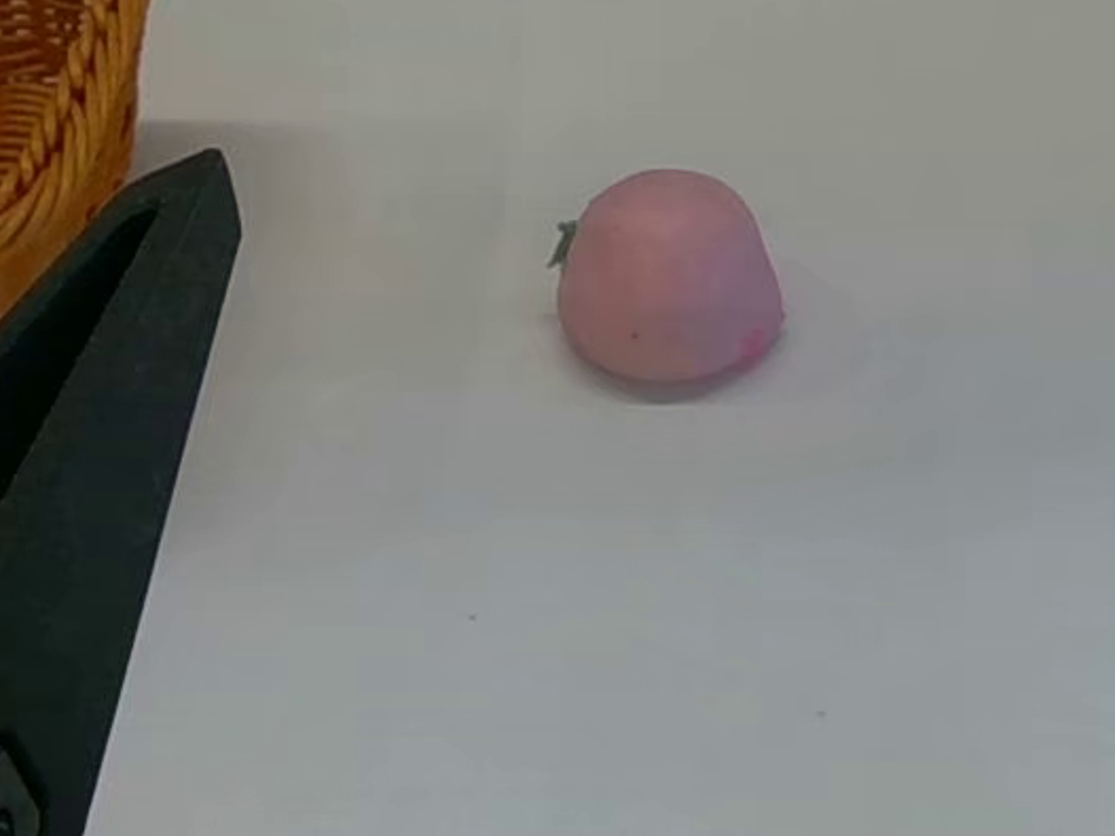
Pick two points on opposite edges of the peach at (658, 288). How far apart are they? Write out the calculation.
Physical size ≈ 5.9 cm
Opposite edges: (561, 329), (764, 244)
Apparent size = sqrt((764 - 561)^2 + (329 - 244)^2) = 220 px
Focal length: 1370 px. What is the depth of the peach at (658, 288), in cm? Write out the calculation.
Depth = focal length * physical size / apparent size = 1370 * 5.9 / 220 = 36.7 cm
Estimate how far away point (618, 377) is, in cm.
38.5
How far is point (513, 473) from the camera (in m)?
0.36
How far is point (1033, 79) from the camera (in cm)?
50.1
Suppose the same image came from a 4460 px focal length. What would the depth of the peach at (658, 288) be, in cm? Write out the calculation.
Depth = focal length * physical size / apparent size = 4460 * 5.9 / 220 = 119.6 cm
